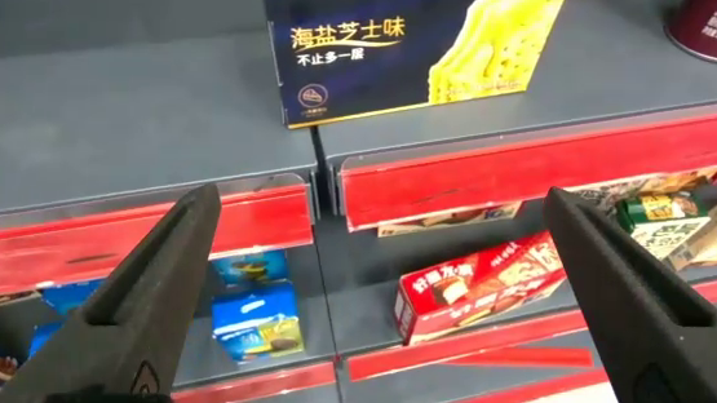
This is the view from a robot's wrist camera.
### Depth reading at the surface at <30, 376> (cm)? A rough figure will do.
6 centimetres.

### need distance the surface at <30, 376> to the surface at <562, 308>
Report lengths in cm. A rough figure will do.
63 centimetres.

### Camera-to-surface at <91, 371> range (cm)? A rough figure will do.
7 centimetres.

